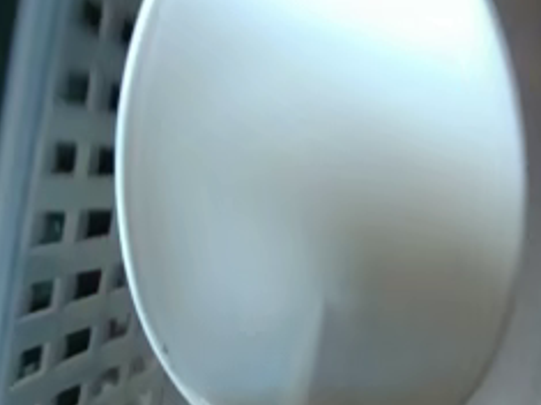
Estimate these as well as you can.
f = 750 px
the spot at (521, 302) vs the spot at (31, 19), which is further away The spot at (521, 302).
what is distance of the spot at (26, 24) to the camera
Roughly is fine. Spell it out. One hundred twenty-four millimetres.
Straight-line distance, the spot at (54, 104) to the spot at (31, 19)? Roughly is fine. Spell it out. Fourteen millimetres.
Where along the depth axis is the spot at (113, 350), counting from the camera? Roughly is fine. Spell it out. One hundred eighty millimetres.
Tell me the distance from the camera to the spot at (54, 104). Roughly is fine. Spell it out. One hundred thirty millimetres.
i need the depth for the spot at (123, 12)
Roughly is fine. Spell it out. One hundred forty-three millimetres.
Estimate the distance between the camera and the spot at (496, 394). Roughly is fine. Spell it out. One hundred ninety-six millimetres.
